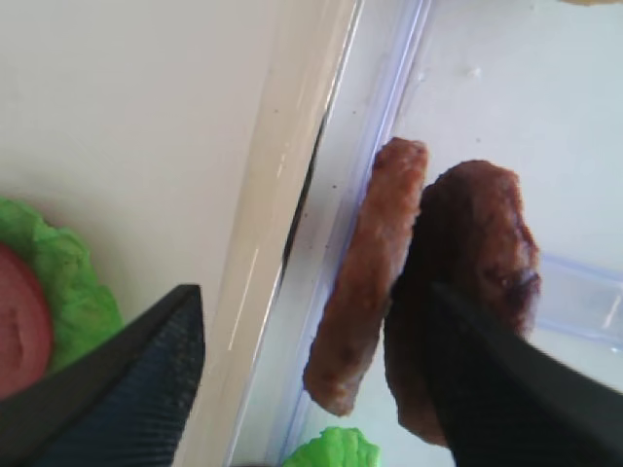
What is the true length of the outer patty at pixel (x=348, y=330), not its size in pixels? (Unit: centimeters) Round it. Just the number.

8

Depth to the outer patty at pixel (x=348, y=330), please. (Unit: centimeters) Round it. Just the number.

12

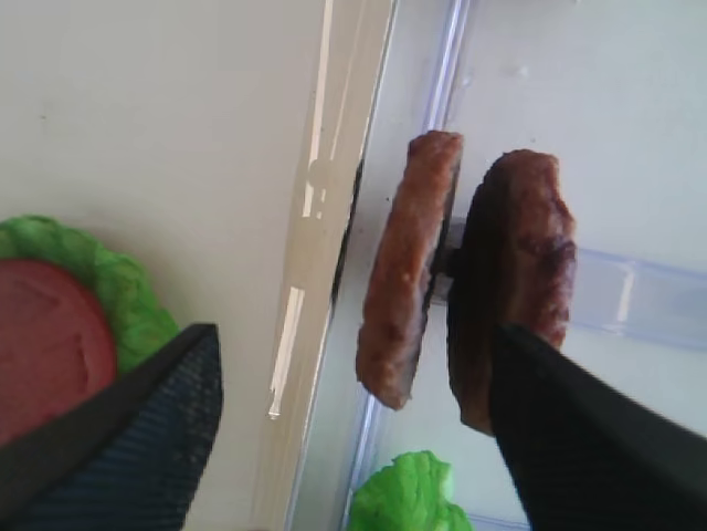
Depth to the outer patty at pixel (x=393, y=306), please. (Unit: centimeters) Round it. Just the number.

14

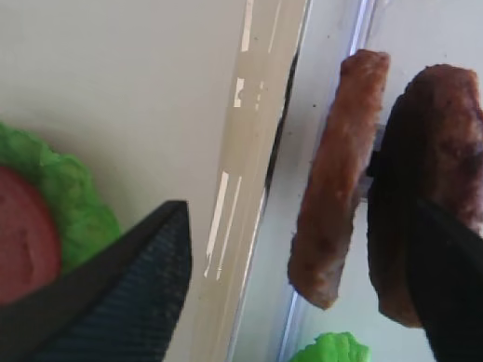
Depth to the outer patty at pixel (x=331, y=197), please. (Unit: centimeters) Round it. Just the number.

12

